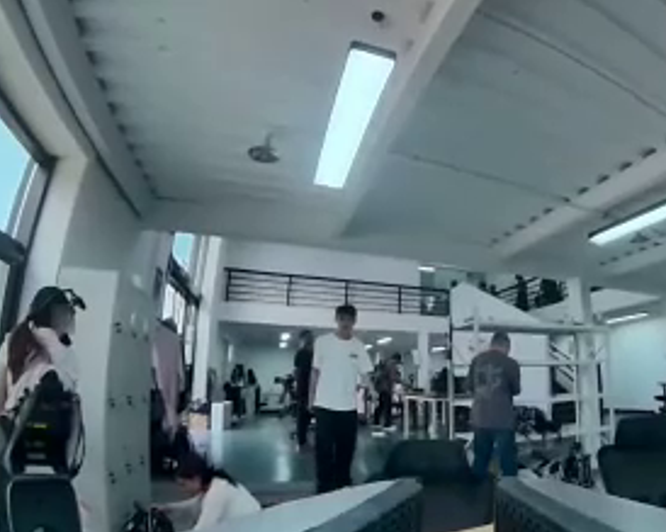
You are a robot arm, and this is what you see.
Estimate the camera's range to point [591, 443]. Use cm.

326.4 centimeters.

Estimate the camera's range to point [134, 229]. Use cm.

358.6 centimeters.

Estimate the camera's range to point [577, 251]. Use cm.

397.8 centimeters.

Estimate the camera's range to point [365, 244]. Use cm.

396.6 centimeters.

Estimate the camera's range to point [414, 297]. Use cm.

552.2 centimeters.

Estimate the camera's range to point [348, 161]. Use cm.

224.8 centimeters.

